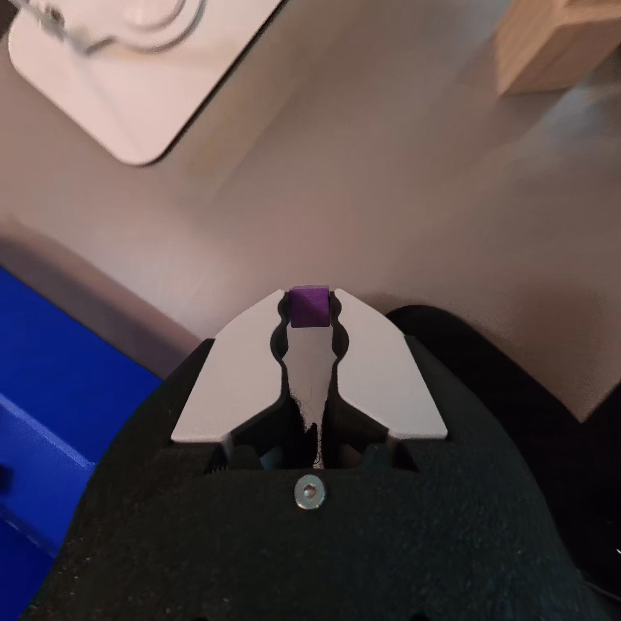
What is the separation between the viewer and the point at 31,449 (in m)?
0.228

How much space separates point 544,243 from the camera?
0.195m

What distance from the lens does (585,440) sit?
17.7 cm

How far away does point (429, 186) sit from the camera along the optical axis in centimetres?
20.0

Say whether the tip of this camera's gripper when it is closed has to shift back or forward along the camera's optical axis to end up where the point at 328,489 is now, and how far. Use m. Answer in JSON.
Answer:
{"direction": "back", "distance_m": 0.094}

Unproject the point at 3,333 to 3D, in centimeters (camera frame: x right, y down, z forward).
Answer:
(-18.3, 1.4, 15.5)

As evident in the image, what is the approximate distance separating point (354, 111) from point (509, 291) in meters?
0.183

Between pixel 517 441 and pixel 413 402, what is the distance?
17.3 centimetres

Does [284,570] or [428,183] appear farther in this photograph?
[428,183]

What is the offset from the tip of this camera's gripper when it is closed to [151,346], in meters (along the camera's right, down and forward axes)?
(-0.135, 0.039, 0.076)

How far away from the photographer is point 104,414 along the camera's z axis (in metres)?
0.146

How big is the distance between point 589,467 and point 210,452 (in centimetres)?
25.5

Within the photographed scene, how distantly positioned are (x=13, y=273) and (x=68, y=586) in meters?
0.298

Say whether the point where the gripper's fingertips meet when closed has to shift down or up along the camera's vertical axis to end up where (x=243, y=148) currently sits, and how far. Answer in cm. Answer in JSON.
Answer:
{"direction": "up", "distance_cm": 12.2}

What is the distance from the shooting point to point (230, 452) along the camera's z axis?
0.063 m

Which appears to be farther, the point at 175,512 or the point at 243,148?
the point at 243,148

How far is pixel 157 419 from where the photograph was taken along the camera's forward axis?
68 mm

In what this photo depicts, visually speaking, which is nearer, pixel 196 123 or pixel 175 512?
pixel 175 512

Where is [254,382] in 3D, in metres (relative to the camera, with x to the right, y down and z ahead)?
(-0.017, 0.021, 0.078)

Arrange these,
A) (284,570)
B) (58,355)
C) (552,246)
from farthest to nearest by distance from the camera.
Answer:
(552,246) → (58,355) → (284,570)

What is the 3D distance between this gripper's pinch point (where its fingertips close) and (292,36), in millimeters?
216

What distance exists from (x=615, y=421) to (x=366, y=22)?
355 millimetres

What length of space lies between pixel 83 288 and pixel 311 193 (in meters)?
0.209

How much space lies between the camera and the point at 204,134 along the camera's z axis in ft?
0.696

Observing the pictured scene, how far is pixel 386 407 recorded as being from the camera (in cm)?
7.0

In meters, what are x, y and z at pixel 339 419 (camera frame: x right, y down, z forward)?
(0.008, 0.032, 0.076)

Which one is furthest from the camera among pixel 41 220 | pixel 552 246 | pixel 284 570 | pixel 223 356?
pixel 41 220
